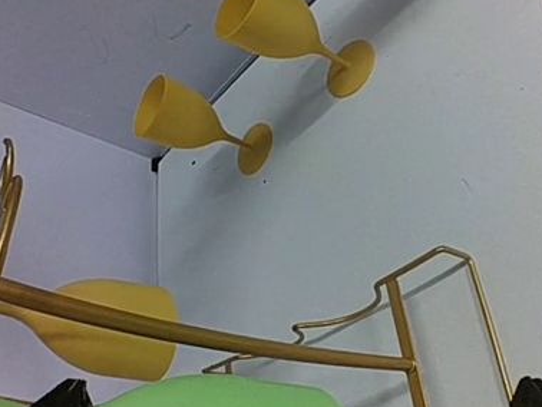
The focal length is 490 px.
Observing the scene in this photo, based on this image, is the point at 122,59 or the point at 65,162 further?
the point at 65,162

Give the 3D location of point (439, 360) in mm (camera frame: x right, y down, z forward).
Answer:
(135, 131, 370)

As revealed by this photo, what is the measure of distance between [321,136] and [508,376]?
0.344 meters

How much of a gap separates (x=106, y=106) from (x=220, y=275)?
1.328ft

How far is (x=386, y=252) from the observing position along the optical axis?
446 millimetres

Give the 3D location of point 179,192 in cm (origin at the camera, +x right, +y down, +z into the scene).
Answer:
(-15.6, -1.7, 83.0)

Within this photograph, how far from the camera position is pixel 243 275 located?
619 mm

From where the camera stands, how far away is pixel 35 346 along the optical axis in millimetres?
650

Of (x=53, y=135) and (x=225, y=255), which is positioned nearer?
(x=225, y=255)

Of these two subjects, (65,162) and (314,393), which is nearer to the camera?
(314,393)

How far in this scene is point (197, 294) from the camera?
695 millimetres

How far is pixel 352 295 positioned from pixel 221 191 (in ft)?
1.027

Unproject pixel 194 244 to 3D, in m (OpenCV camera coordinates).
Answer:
(-0.117, 0.063, 0.742)

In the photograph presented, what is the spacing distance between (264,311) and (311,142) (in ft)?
0.683

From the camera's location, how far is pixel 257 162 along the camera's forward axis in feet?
2.162

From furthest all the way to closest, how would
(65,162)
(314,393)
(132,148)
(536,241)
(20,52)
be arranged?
(132,148)
(65,162)
(20,52)
(536,241)
(314,393)

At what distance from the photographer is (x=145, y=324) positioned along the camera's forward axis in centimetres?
22.2

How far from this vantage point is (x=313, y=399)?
0.708 feet

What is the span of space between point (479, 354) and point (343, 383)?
5.74 inches

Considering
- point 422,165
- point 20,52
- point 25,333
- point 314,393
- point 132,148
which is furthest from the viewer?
point 132,148

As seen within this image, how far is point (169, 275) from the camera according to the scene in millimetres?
778

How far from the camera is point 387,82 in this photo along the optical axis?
50.2 cm

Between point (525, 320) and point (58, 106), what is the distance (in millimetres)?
818
